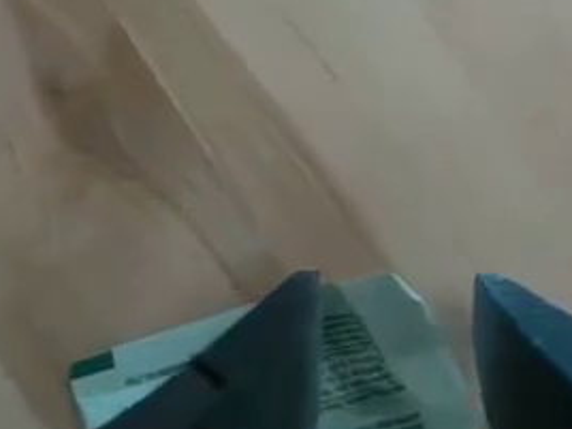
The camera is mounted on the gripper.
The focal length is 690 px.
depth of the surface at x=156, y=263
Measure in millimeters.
113mm.
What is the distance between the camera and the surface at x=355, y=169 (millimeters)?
114mm.
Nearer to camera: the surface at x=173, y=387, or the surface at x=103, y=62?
The surface at x=173, y=387.
